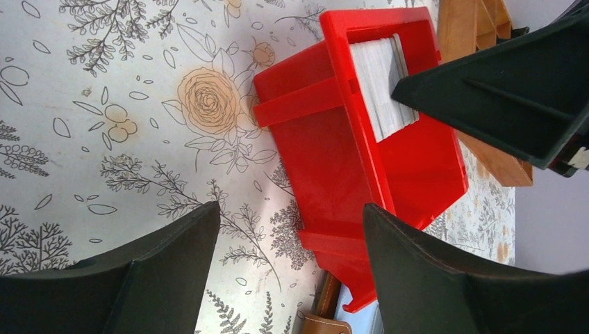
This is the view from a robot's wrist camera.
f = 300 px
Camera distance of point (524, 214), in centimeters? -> 68.9
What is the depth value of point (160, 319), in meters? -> 0.085
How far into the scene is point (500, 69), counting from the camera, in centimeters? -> 14.4
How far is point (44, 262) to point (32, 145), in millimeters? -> 48
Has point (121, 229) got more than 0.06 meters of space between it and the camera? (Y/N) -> Y
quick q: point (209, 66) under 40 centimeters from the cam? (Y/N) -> Y
